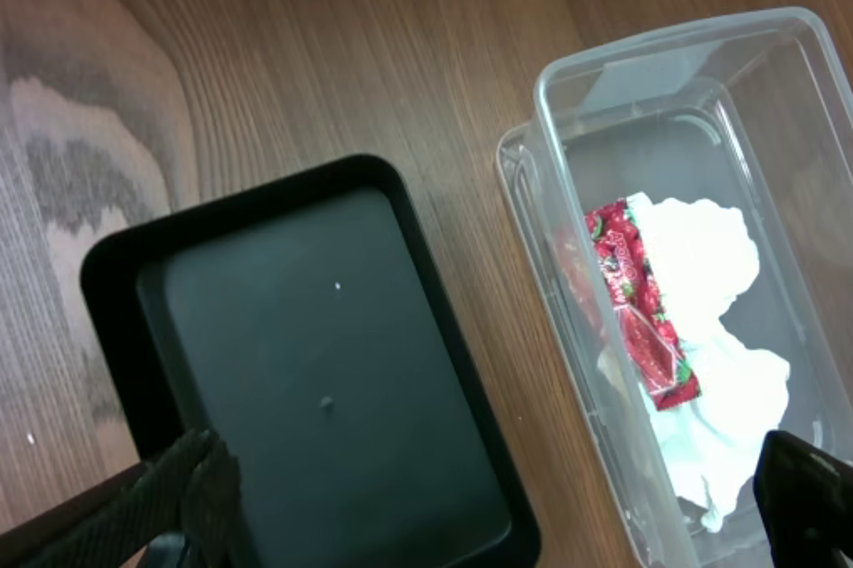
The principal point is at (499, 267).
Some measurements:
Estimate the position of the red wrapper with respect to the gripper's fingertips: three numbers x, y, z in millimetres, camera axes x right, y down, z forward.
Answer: 99, 10, 250
